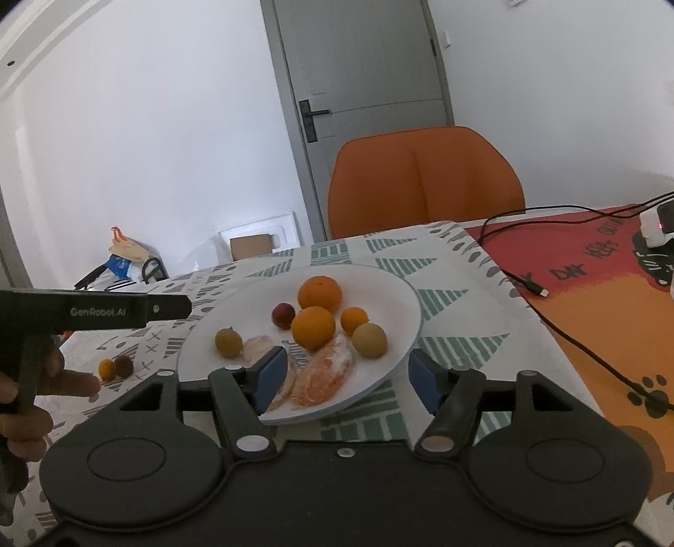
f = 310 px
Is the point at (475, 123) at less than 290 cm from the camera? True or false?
true

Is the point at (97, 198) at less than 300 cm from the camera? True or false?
true

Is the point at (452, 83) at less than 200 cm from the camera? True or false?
true

